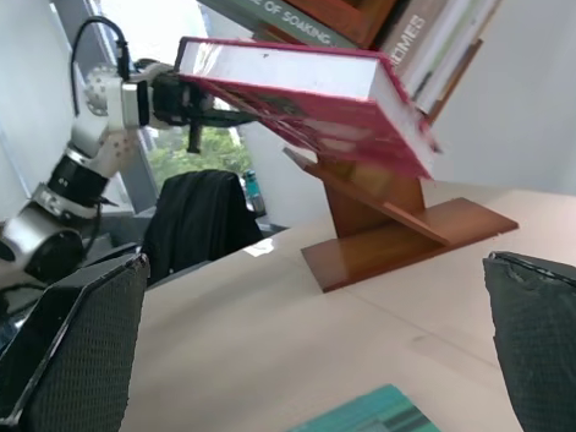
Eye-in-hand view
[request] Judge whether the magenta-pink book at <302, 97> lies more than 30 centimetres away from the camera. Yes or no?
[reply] yes
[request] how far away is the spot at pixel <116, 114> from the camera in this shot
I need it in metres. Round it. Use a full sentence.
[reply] The estimated depth of the spot at pixel <116, 114> from the camera is 0.52 metres.
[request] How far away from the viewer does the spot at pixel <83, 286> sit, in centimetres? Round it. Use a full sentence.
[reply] The spot at pixel <83, 286> has a depth from the camera of 7 centimetres.
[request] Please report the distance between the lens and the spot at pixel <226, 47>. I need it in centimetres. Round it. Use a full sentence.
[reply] Seen from the camera, the spot at pixel <226, 47> lies at a depth of 43 centimetres.
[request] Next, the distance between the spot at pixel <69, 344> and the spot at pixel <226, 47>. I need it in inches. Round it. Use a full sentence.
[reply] The direct distance between the spot at pixel <69, 344> and the spot at pixel <226, 47> works out to 16 inches.
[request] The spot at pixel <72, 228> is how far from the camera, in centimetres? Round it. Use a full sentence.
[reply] From the viewpoint of this photo, the spot at pixel <72, 228> is 55 centimetres away.
